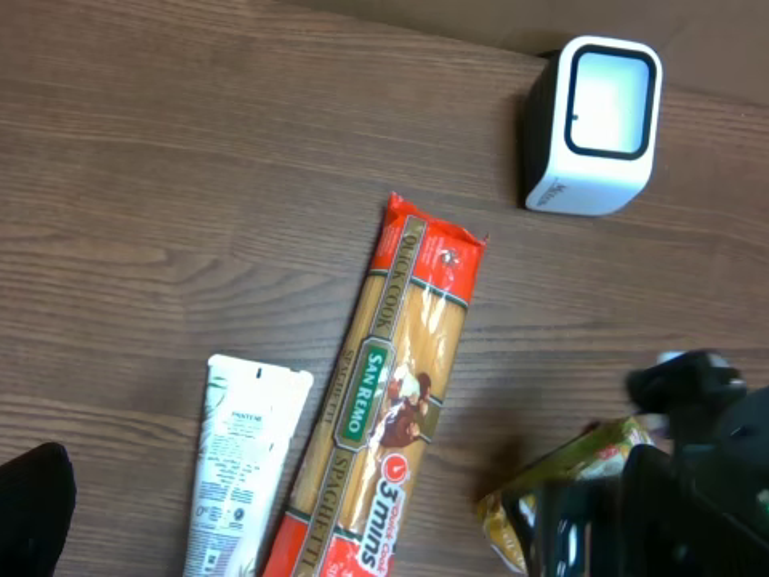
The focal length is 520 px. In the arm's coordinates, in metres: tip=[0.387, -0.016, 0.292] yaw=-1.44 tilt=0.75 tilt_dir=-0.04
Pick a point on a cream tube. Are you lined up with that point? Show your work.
Cream tube: at (257, 393)
Where the gripper would land if lowered vertically: (272, 447)
Offset right in the picture ≈ -0.011 m
Offset up in the picture ≈ 0.036 m
Picture right, in the arm's axes = (cos(yaw), sin(yaw)) = (cos(-1.44), sin(-1.44)) = (0.130, -0.991)
Picture up, in the arm's axes = (-sin(yaw), cos(yaw)) = (0.991, 0.130)
Move = offset right × picture right + offset up × picture up = -0.011 × (0.130, -0.991) + 0.036 × (0.991, 0.130) = (0.034, 0.016) m
Target = tip + move = (0.387, -0.016) + (0.034, 0.016) = (0.421, 0.000) m
Distance to move = √(0.034² + 0.016²) = 0.038 m
Lined up (within 0.02 m)? 0.038 ≥ 0.02, so no
